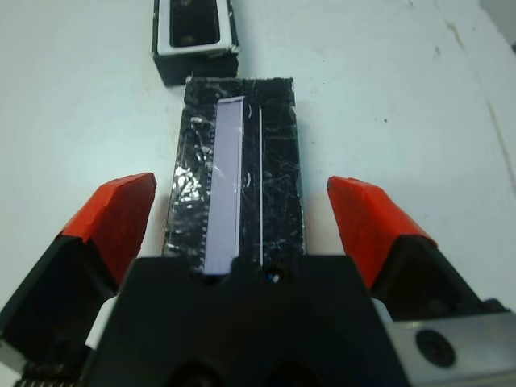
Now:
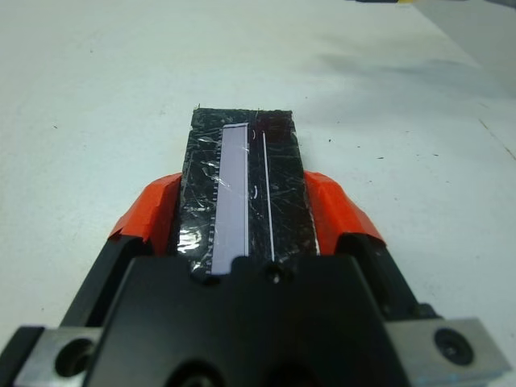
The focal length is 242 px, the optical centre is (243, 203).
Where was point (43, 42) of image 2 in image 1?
out of view
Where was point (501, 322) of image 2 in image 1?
[349, 54]
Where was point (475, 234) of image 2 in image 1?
[349, 16]
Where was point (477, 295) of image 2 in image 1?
[338, 43]
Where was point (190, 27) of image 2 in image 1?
out of view
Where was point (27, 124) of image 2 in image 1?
out of view
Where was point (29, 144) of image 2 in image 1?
out of view
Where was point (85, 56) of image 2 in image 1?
out of view
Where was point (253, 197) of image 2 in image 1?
moved
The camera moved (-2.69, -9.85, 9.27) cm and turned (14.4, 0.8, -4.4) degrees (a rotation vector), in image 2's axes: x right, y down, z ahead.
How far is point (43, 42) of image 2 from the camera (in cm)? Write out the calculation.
In image 1: out of view, so can't triangulate
Depth ~ 23.4 cm
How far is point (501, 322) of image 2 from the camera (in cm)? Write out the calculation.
In image 1: (349, 54)
Lens distortion: too large to triangulate
Depth ~ 9.1 cm
